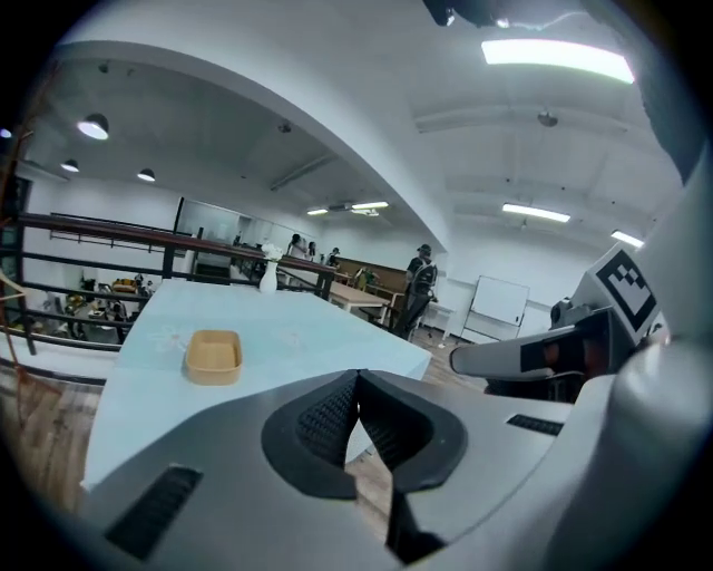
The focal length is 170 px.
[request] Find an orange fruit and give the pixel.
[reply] Not visible.
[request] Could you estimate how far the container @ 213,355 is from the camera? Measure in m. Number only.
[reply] 0.32
